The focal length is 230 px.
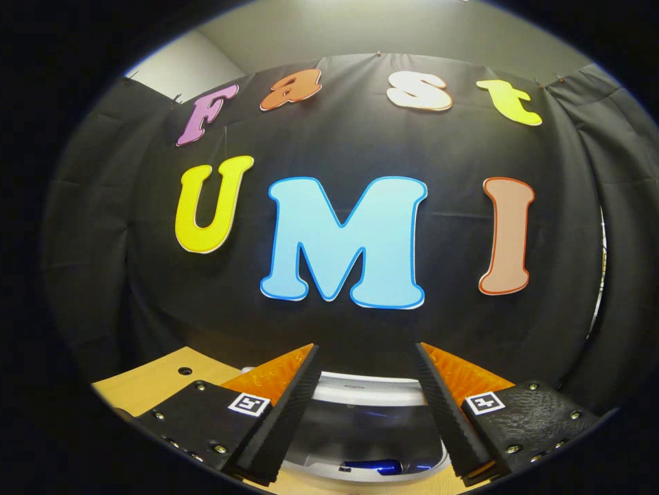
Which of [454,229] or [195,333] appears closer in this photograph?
[454,229]

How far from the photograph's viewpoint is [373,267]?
41.8cm

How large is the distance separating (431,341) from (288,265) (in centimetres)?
37.0

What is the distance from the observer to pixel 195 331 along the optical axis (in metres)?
0.606

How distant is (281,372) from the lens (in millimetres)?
105

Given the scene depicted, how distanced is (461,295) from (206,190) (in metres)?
0.736

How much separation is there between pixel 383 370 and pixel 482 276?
341 mm

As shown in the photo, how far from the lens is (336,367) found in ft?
1.527

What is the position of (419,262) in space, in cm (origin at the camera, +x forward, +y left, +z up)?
(40.0, -17.6, -3.3)

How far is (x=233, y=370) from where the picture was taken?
0.590 meters

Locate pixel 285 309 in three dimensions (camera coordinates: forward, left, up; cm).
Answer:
(48.1, 10.5, -16.0)

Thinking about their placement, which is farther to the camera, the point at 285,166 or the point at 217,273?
the point at 217,273

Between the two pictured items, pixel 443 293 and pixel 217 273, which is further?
pixel 217 273

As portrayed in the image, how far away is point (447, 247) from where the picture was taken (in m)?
0.388

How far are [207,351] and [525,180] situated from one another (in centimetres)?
112.7

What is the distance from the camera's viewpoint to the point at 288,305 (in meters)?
0.478

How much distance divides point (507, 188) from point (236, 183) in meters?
0.664

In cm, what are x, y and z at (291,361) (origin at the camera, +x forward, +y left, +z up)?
(12.2, 2.8, -8.2)

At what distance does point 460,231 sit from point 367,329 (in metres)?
0.307

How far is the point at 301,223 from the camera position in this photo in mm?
460

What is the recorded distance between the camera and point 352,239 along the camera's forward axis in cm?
42.9
